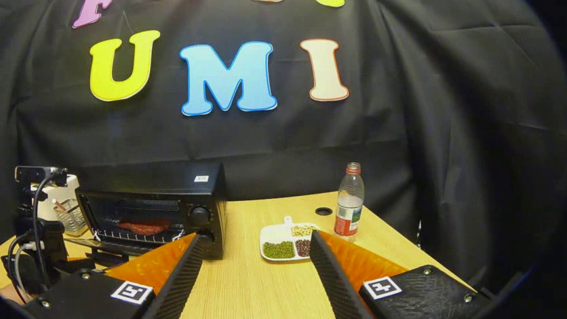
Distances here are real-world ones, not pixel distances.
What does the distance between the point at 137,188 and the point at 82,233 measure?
355 millimetres

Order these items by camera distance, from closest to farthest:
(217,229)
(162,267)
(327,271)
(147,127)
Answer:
(162,267), (327,271), (217,229), (147,127)

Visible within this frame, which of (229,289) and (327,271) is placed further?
(229,289)

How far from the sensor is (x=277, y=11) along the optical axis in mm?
649

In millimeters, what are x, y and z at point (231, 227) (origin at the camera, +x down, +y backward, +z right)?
(210, -547, -134)

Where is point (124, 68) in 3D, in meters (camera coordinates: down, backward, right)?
(-0.369, -0.562, -0.563)

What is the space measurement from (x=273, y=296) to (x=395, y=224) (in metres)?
0.76

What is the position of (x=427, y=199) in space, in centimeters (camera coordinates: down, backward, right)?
(19.5, -75.3, 61.2)

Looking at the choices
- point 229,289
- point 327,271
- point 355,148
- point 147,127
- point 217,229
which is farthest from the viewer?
point 355,148

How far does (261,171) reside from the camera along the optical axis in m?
0.74

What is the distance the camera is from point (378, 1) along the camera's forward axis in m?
0.70

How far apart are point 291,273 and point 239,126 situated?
52.9cm

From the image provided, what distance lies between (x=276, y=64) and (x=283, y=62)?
0.084 feet

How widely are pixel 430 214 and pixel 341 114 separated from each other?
61.7cm

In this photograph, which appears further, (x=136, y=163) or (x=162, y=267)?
(x=136, y=163)

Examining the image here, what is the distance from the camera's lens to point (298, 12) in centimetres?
66.7

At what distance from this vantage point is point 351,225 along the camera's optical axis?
441 millimetres

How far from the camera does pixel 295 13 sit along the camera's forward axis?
666 millimetres

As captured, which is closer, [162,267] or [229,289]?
[162,267]

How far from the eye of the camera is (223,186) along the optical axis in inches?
21.50

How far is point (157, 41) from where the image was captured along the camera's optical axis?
0.57 metres

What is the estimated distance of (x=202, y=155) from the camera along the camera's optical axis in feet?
2.27

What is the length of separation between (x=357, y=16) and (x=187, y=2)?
2.357ft
